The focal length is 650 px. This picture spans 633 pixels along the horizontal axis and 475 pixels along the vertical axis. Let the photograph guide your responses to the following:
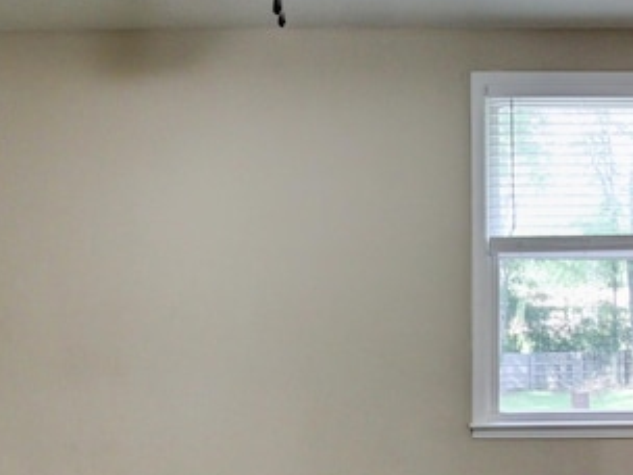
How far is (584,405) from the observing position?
116 inches

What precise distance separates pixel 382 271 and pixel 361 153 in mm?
555

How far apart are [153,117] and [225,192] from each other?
0.48 m

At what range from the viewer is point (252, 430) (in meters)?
2.97

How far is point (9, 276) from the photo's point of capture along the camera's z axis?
3.10 m

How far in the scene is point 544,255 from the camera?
9.83ft

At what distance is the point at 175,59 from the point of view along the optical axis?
3.16 m

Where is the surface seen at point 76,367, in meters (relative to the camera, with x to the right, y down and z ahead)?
(-1.11, 0.61, 3.06)

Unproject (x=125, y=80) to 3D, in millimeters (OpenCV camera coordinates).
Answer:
(-871, -713, 3160)

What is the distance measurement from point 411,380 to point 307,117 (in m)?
1.30

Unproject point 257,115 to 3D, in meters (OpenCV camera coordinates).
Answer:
(-0.27, -0.55, 3.10)

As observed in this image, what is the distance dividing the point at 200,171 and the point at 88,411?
1.23m

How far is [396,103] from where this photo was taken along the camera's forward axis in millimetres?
3074

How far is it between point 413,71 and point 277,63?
625 mm

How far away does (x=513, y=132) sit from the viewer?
10.0 feet

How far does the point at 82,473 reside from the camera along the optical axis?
3010mm

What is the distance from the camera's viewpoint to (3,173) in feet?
10.3

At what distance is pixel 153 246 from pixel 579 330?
2.03m
